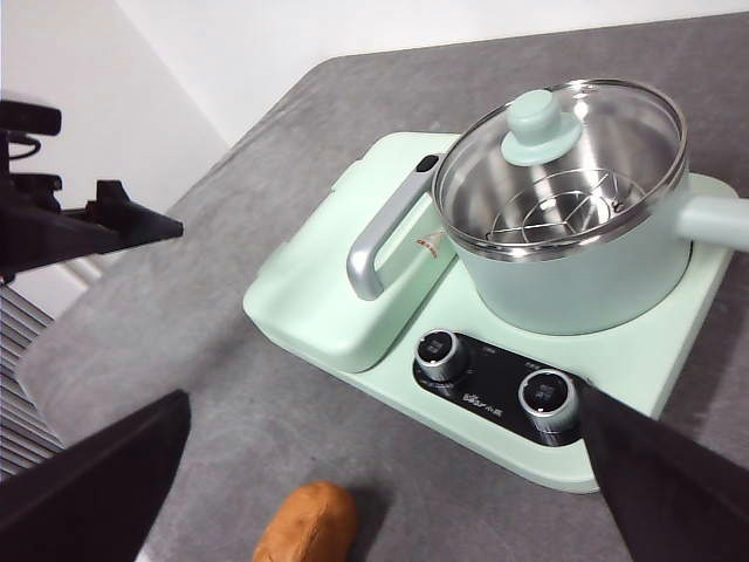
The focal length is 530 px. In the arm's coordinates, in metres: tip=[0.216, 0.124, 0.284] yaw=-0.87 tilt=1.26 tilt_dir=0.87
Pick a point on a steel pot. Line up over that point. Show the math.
Steel pot: pixel (565, 160)
Spot straight below the gripper: below the image
Offset right in the image: about 0.073 m
Offset up in the image: about 0.215 m
Image right, in the arm's axes = (cos(yaw), sin(yaw)) = (cos(-0.87), sin(-0.87)) = (0.645, -0.764)
Image up, in the arm's axes = (-sin(yaw), cos(yaw)) = (0.764, 0.645)
Move = offset right * image right + offset up * image up = 0.073 * (0.645, -0.764) + 0.215 * (0.764, 0.645) = (0.211, 0.083) m
Goal = tip + move = (0.216, 0.124) + (0.211, 0.083) = (0.427, 0.207) m
Distance to move = sqrt(0.211^2 + 0.083^2) = 0.227 m
Lined up before moving (within 0.02 m)? 0.227 >= 0.02, so no
